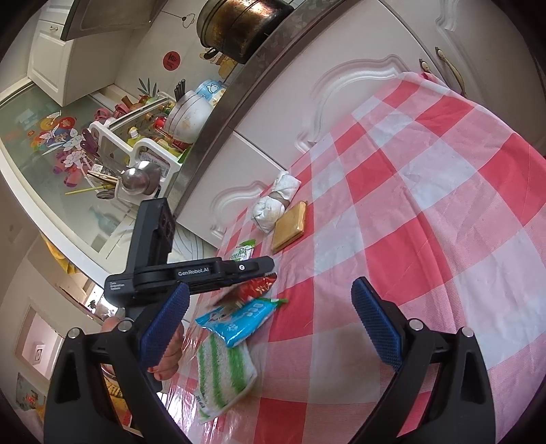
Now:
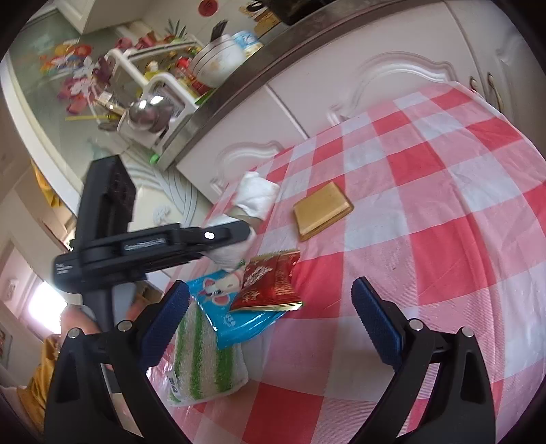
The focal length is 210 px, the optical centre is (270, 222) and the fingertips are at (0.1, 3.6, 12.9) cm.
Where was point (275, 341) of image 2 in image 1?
[268, 360]
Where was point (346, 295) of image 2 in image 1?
[318, 314]
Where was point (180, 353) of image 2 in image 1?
[203, 377]
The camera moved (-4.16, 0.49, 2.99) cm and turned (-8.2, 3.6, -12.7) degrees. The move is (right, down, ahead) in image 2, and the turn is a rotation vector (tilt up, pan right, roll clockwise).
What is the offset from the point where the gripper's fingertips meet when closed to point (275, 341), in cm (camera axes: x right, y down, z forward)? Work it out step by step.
In image 1: (268, 360)
Lens distortion: too large to triangulate
Depth by eye ≈ 15.0 cm
Right of the camera ≈ 0.4 cm
Down from the camera ≈ 9.5 cm
Offset = (right, down, depth) − fingertips = (0.4, 9.5, 15.0) − (0.1, 3.6, 12.9) = (0.3, 5.9, 2.1) cm
Is that point where the fingertips would close? no
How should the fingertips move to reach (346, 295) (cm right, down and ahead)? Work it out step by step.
In image 1: (318, 314)
Lens distortion: too large to triangulate
Depth by eye ≈ 13.8 cm
Right of the camera ≈ 5.6 cm
Down from the camera ≈ 5.2 cm
Offset = (right, down, depth) − fingertips = (5.6, 5.2, 13.8) − (0.1, 3.6, 12.9) = (5.5, 1.6, 0.9) cm
Is that point where the fingertips would close? no
